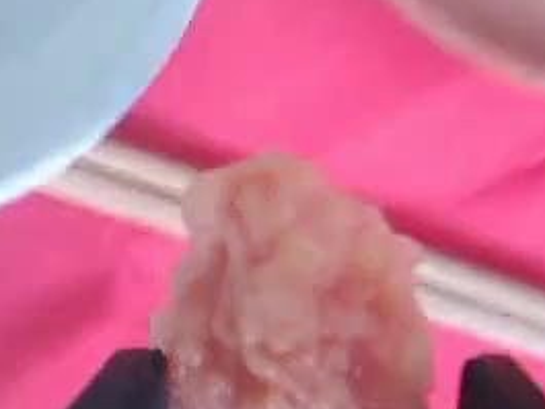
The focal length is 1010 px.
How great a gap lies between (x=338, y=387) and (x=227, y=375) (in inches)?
0.47

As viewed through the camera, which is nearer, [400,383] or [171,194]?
[400,383]

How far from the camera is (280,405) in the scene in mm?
107

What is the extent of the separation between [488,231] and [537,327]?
0.023 meters

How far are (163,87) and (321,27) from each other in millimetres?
35

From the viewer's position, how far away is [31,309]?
21.9cm

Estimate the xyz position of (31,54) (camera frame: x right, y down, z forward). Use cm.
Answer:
(-4.8, -3.0, 20.2)

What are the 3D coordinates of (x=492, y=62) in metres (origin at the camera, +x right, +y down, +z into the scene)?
(0.043, -0.028, 0.197)

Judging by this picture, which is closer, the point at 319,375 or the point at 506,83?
the point at 319,375

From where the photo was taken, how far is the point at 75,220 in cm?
21.5

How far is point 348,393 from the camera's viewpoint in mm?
108

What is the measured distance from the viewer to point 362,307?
11.0cm

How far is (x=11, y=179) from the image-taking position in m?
0.180

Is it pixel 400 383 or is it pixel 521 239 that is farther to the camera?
pixel 521 239

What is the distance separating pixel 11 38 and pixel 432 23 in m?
0.084

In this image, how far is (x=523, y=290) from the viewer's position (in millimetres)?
215

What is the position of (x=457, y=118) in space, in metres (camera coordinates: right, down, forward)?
(0.039, -0.018, 0.209)

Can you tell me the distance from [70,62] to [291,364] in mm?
106

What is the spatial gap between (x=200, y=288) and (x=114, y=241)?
104mm

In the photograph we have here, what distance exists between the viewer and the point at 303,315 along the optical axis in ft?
0.351

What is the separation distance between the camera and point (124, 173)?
0.210 metres
